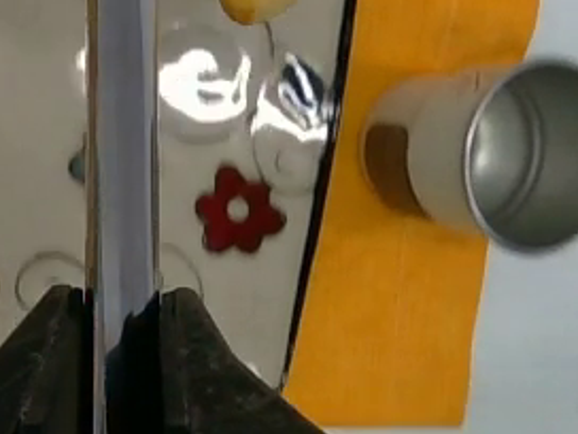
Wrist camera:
In the real scene, the spot at 347,415 and the spot at 173,28 are separated by 20 centimetres, point to point.
Taking depth into account, the spot at 398,409 and the spot at 470,128 are 16 centimetres apart.
In camera coordinates, the spot at 364,339 has a depth of 40 centimetres.
Relative to the camera, the spot at 281,45 sits at a depth of 35 centimetres.
